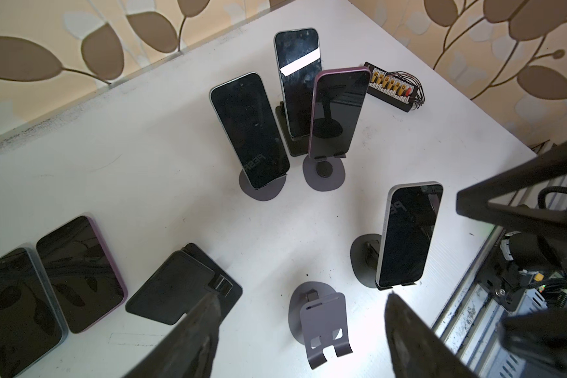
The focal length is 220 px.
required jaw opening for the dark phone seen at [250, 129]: 7cm
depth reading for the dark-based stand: 37cm
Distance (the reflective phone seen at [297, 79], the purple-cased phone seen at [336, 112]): 10cm
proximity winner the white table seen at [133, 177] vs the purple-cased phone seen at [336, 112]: the purple-cased phone
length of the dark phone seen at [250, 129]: 14cm
